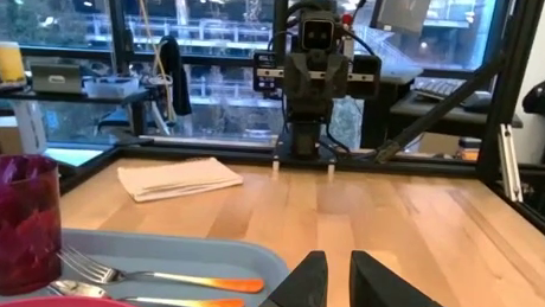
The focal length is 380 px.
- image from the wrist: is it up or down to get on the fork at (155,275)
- Down.
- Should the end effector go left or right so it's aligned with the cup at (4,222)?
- Left.
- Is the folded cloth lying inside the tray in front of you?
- No, the folded cloth is lying outside the tray.
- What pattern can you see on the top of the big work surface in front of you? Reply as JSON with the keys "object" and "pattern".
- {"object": "work surface", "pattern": "wood grain in strips"}
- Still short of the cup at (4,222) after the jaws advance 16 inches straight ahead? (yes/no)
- No.
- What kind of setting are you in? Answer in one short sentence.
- I am in an indoor workspace with large windows in the background.
